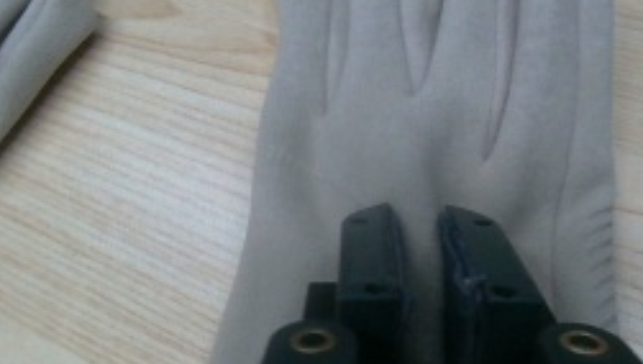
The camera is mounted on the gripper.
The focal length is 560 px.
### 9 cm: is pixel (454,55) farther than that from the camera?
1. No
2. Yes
2.

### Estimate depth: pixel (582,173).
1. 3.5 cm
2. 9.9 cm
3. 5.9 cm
2.

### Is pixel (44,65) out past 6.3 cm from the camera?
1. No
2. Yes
2.

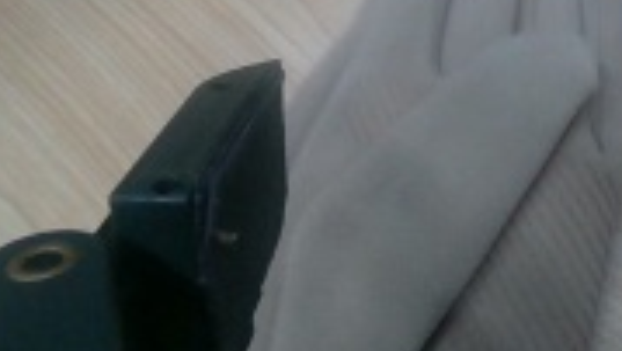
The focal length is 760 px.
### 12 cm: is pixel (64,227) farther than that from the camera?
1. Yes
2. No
1.

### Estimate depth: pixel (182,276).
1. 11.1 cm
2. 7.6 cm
2.

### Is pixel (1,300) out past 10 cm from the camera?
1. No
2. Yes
1.

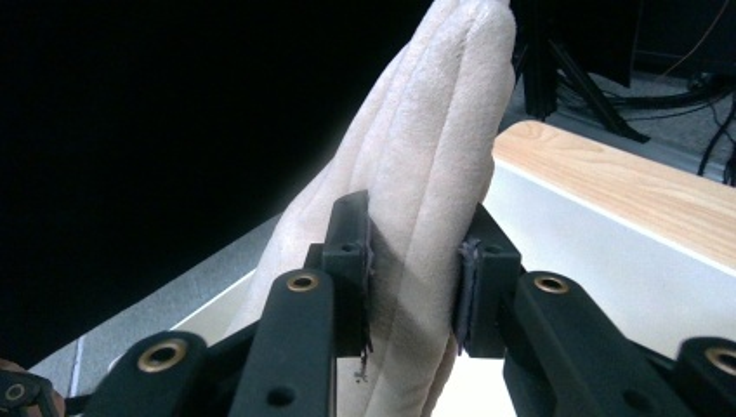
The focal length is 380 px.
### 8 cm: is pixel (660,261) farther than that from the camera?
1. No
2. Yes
2.

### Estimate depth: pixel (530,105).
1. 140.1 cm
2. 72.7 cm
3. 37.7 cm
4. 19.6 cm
1.

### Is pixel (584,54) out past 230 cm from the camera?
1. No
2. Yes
1.

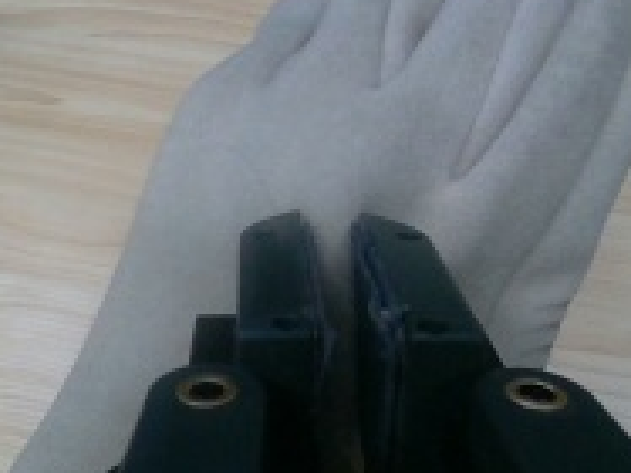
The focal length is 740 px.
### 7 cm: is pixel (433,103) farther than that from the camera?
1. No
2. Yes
2.

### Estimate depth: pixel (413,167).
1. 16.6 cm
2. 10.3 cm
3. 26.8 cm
2.

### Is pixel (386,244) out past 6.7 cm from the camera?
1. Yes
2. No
1.

